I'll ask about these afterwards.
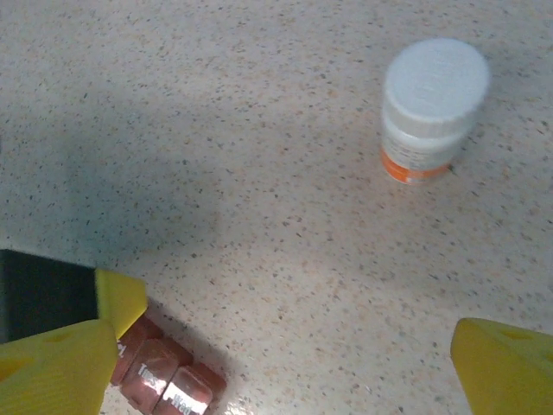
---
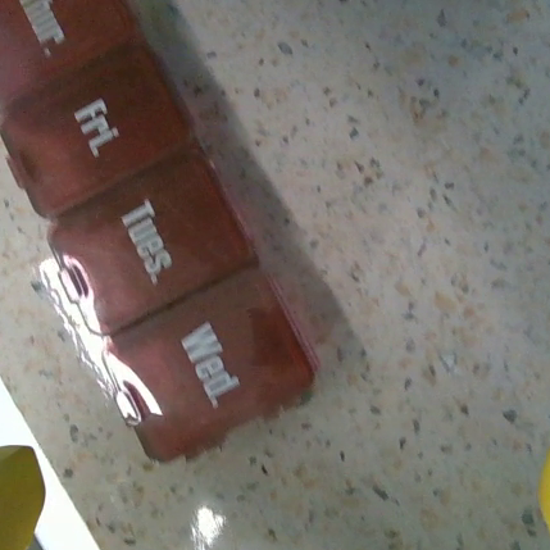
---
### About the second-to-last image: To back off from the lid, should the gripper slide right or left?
left

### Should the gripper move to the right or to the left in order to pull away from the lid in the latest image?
right

